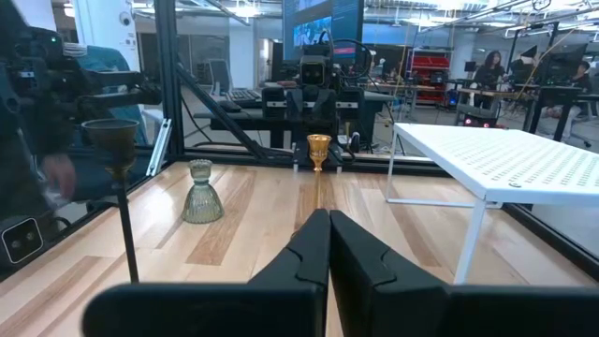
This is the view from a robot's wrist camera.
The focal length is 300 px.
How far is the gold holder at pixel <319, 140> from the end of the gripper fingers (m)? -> Close to 0.28 m.
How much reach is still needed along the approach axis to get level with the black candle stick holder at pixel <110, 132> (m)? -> Roughly 0.08 m ahead of the tips.
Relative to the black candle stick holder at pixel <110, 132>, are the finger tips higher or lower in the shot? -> In the shot, the finger tips appear lower than the black candle stick holder at pixel <110, 132>.
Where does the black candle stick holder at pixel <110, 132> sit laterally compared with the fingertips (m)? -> That's 0.13 m left.
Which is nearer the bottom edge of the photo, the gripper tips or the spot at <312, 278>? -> The spot at <312, 278> is nearer the bottom of the photo than the gripper tips.
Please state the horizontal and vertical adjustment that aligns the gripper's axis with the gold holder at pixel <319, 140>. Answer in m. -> The gripper should go 0.01 m right and 0.05 m down.
